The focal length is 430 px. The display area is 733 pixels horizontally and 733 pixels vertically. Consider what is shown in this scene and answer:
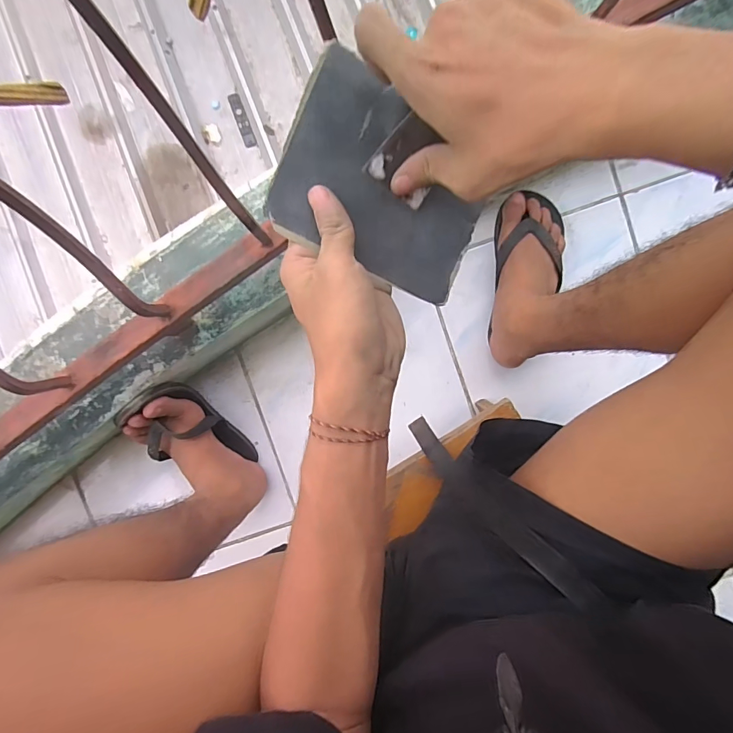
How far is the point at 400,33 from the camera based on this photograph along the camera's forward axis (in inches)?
8.17

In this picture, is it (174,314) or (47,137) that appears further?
(47,137)

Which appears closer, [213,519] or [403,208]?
[403,208]

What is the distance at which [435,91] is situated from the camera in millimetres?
209

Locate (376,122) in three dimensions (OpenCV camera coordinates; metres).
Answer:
(0.007, -0.153, 0.268)

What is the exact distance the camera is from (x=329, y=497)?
0.257 meters

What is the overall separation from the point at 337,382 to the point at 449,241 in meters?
0.138

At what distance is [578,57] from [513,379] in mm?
486

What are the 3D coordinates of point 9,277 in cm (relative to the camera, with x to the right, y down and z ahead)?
(-130.2, -32.3, 155.6)

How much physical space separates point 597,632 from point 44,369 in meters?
0.598

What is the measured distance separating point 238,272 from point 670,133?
376 millimetres

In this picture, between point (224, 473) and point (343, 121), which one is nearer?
point (343, 121)

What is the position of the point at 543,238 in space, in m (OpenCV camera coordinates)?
(0.238, -0.172, 0.573)

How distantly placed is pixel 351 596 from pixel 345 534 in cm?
4.1

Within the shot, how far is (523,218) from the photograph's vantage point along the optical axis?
1.919 ft

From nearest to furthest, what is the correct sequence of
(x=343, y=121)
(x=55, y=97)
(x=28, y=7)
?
1. (x=343, y=121)
2. (x=55, y=97)
3. (x=28, y=7)

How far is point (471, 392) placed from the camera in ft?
2.077

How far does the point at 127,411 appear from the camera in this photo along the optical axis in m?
0.513

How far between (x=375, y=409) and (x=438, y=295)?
0.333 feet

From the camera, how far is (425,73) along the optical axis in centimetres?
20.7

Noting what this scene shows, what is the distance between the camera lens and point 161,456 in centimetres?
57.8

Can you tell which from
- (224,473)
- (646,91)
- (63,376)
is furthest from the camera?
(224,473)

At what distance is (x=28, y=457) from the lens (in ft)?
1.674
